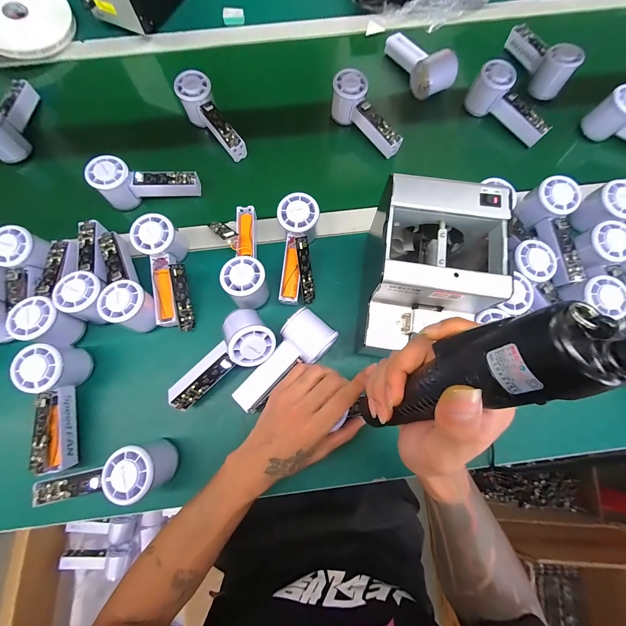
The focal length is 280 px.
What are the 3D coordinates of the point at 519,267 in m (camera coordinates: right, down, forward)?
(0.265, -0.059, 0.363)

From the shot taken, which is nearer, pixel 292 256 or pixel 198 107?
pixel 292 256

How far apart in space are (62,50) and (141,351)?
25.21 inches

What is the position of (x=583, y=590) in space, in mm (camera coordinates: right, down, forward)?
(806, 826, 842)

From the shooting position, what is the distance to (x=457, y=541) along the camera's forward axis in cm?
24.8

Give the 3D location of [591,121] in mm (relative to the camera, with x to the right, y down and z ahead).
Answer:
(480, -330, 488)

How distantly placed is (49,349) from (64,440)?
0.373 ft

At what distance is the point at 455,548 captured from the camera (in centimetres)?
25.3

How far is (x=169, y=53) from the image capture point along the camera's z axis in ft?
1.98

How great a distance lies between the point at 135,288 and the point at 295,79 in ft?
1.99

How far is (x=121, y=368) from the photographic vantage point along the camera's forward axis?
1.347 ft

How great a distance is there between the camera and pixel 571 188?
15.43 inches

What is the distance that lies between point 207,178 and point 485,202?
0.42 metres

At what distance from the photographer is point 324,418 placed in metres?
0.28

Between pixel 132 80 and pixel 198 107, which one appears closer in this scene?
pixel 198 107

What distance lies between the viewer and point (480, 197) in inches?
11.32

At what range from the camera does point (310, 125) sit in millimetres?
510

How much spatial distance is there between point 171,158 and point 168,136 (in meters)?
0.12

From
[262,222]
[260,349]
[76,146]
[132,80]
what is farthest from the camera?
[132,80]

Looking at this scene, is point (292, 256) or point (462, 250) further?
point (292, 256)

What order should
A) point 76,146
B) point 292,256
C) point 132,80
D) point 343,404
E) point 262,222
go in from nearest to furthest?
point 343,404 < point 292,256 < point 262,222 < point 76,146 < point 132,80

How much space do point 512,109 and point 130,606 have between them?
860 mm

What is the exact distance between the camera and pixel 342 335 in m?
0.40
